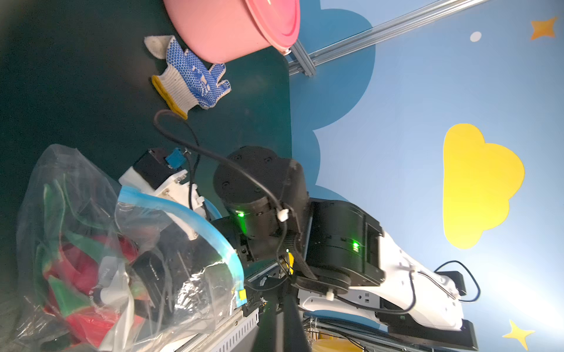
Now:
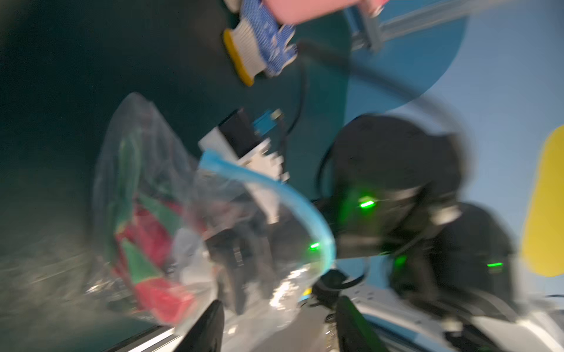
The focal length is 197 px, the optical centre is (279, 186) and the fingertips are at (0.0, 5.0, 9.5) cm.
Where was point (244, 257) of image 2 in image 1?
[157, 272]
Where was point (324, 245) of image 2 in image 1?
[221, 252]
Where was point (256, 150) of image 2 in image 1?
[169, 181]
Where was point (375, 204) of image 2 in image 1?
[246, 214]
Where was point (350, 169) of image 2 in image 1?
[223, 190]
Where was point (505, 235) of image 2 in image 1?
[374, 220]
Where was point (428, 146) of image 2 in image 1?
[276, 167]
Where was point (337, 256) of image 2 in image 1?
[248, 260]
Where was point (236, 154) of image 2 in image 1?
[151, 186]
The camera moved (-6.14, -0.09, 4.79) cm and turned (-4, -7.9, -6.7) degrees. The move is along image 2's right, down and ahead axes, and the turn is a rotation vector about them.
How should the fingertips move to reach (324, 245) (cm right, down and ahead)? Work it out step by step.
In image 1: (221, 252)
Lens distortion: small
With the camera's turn undone = (221, 252) rotated by (4, 7.9, 6.7) degrees = (244, 230)
Shift in x = 244 - 324 = -80 px
Pixels from centre = 244 - 279 = -35 px
Depth = (focal length · move right - pixels from centre · move ahead) / shift = (197 · (-6.14) - (-35) · 4.79) / (-80) = (-1209.58 - (-167.65)) / (-80) = -1041.93 / (-80) = 13.0 cm
Right of the camera ≈ 3.0 cm
Down from the camera ≈ 3.7 cm
Offset = (right, down, depth) - fingertips = (3.0, 3.7, 13.0) - (0.0, 5.0, 9.5) = (3.0, -1.3, 3.5) cm
Between the fingers? no
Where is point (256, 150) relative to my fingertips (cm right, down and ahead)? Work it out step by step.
In image 1: (169, 181)
Lens distortion: small
With the camera's turn undone = (169, 181) rotated by (4, 7.9, 6.7) degrees = (204, 157)
Shift in x = 204 - 256 = -52 px
Pixels from centre = 204 - 279 = -75 px
Depth = (focal length · move right - pixels from centre · move ahead) / shift = (197 · (-6.14) - (-75) · 4.79) / (-52) = (-1209.58 - (-359.25)) / (-52) = -850.33 / (-52) = 16.4 cm
Right of the camera ≈ -1.9 cm
Down from the camera ≈ -2.8 cm
Offset = (right, down, depth) - fingertips = (-1.9, -2.8, 16.4) - (0.0, 5.0, 9.5) = (-1.9, -7.8, 6.9) cm
Between the fingers? no
